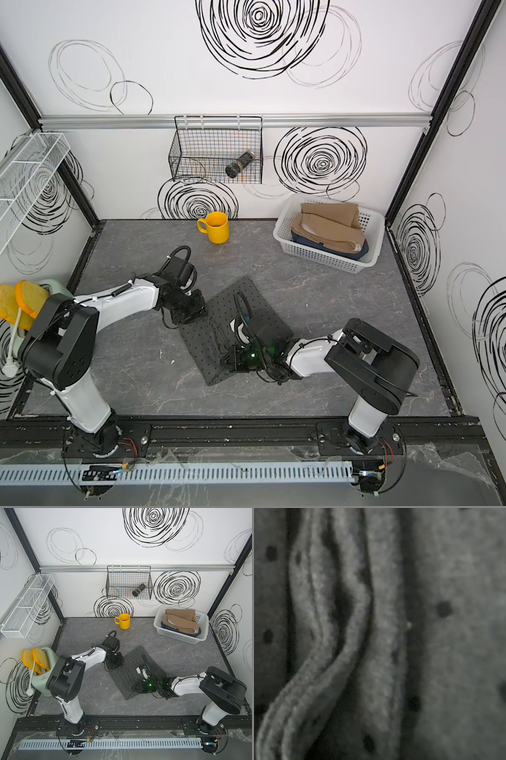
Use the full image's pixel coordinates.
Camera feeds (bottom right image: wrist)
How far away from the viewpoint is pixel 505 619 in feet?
0.233

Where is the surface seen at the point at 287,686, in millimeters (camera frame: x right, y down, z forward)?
(-27, 14, 81)

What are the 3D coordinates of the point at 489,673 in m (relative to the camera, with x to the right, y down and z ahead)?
(0.023, 0.008, 0.074)

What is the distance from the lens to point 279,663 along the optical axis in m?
0.091

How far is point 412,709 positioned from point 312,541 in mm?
52

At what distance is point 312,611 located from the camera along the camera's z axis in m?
0.084

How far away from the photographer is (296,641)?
0.091 metres

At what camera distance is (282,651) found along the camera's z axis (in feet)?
0.298

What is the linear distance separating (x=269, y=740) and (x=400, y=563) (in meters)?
0.057

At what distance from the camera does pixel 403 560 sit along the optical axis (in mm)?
80

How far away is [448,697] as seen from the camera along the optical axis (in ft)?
0.264

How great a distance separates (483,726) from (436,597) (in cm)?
3.0

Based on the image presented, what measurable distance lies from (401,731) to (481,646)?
0.032 m

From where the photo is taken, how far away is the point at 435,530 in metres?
0.075

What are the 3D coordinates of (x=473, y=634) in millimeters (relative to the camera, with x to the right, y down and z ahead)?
(20, 0, 74)

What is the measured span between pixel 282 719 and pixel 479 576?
0.195 feet

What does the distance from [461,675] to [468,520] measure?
33 mm

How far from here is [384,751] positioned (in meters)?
0.084
